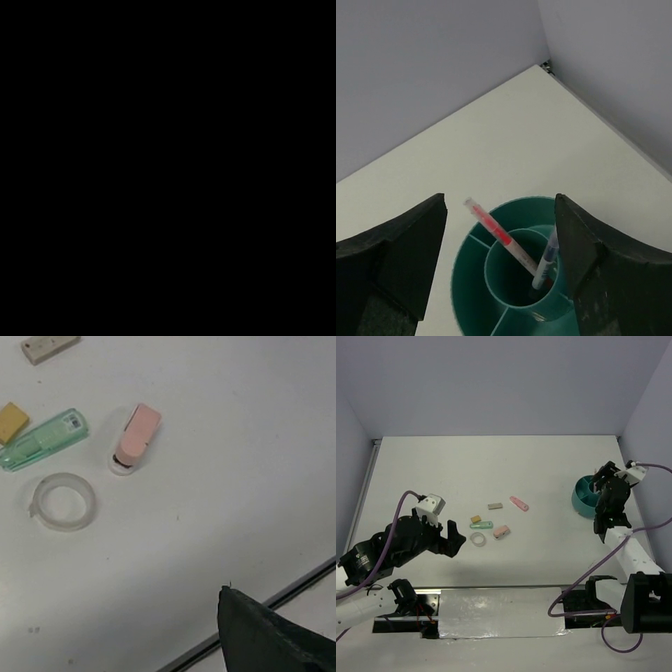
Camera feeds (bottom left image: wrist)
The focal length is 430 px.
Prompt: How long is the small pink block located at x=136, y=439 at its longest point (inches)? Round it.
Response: approx. 2 inches

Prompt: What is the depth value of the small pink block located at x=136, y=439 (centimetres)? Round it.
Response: approx. 36 centimetres

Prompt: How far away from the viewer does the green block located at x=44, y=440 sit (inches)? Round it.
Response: approx. 15 inches

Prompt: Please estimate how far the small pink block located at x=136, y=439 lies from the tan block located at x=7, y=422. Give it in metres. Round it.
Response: approx. 0.11 metres

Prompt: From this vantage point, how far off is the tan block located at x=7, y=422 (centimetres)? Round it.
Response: approx. 37 centimetres

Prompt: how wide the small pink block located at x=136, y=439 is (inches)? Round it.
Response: approx. 1 inch

